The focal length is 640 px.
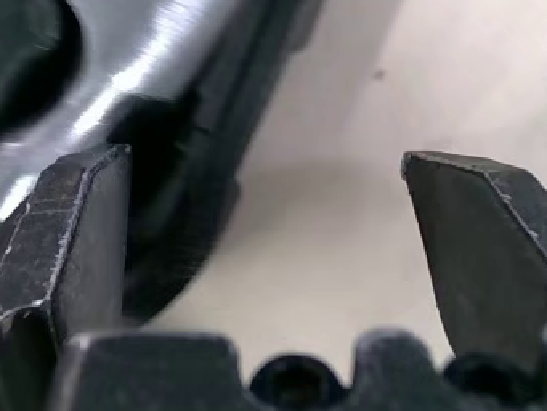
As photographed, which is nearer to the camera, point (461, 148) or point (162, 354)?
point (162, 354)

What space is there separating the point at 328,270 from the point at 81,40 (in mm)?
60

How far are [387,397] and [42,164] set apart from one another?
6.9cm

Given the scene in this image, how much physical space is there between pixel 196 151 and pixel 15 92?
3.3 cm

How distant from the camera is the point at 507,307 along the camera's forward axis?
0.080m

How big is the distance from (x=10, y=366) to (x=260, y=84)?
61 mm

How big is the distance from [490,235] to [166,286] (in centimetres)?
5.6

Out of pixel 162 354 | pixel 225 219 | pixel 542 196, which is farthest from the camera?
pixel 225 219

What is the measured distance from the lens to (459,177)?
0.097 meters

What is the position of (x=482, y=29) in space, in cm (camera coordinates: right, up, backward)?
(3.8, 3.2, -11.5)

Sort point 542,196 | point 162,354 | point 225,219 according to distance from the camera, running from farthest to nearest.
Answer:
point 225,219 > point 542,196 > point 162,354

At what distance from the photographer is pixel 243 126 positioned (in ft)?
0.346

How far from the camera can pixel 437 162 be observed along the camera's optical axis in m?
0.106

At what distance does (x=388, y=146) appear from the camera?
118 millimetres

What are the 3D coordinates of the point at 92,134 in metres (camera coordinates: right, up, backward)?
(-0.029, 0.012, -0.099)

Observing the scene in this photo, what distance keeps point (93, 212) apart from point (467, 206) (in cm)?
5.3

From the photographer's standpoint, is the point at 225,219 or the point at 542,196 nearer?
the point at 542,196

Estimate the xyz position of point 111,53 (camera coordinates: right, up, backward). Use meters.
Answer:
(-0.025, 0.024, -0.097)

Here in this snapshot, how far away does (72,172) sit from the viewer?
9.0cm

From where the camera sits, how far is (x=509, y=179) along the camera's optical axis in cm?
8.7

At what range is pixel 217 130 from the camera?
0.341 feet

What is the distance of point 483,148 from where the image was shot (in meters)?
0.117

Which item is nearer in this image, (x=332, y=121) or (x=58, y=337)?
(x=58, y=337)
